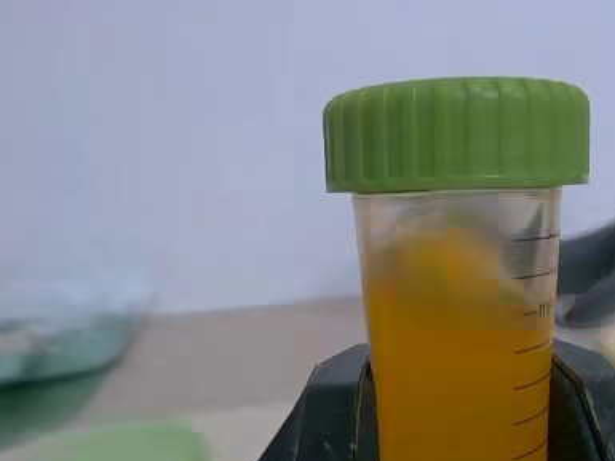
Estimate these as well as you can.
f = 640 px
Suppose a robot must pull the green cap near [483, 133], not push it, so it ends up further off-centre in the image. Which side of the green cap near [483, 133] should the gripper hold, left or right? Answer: right
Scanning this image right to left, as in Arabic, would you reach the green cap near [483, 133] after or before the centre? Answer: before
